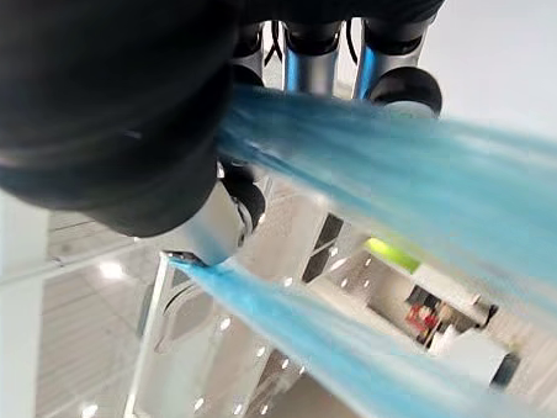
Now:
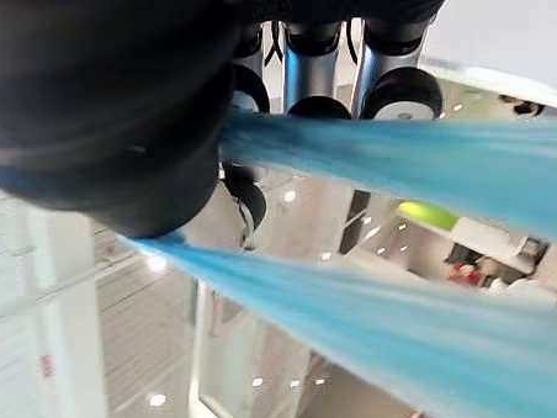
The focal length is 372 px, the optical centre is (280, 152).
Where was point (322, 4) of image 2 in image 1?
on the gripper
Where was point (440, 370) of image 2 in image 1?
out of view
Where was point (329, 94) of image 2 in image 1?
on the gripper
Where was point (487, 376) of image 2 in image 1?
out of view
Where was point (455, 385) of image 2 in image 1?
out of view
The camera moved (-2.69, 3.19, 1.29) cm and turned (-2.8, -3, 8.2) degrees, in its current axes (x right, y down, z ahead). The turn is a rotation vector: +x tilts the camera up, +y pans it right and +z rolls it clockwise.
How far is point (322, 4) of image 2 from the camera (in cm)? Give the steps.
In image 1: it moves with the camera, so can't triangulate
Estimated depth ≈ 7.1 cm
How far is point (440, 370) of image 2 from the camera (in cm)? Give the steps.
In image 1: out of view, so can't triangulate
Estimated depth ≈ 6.4 cm
